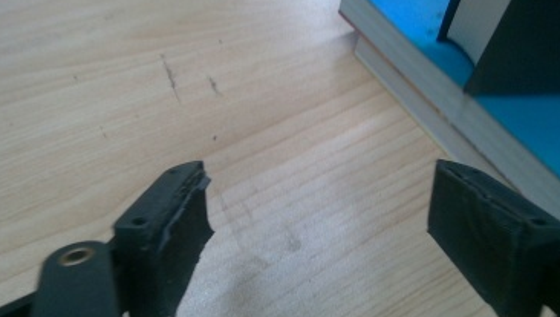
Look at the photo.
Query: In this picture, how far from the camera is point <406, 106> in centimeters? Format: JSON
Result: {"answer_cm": 17.8}
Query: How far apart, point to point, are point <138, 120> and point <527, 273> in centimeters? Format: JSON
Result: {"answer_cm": 17.6}
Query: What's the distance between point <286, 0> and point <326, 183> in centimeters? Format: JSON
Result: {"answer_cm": 14.0}
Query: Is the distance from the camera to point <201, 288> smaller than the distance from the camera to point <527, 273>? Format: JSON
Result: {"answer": false}
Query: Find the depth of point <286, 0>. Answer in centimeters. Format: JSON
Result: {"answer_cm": 22.9}
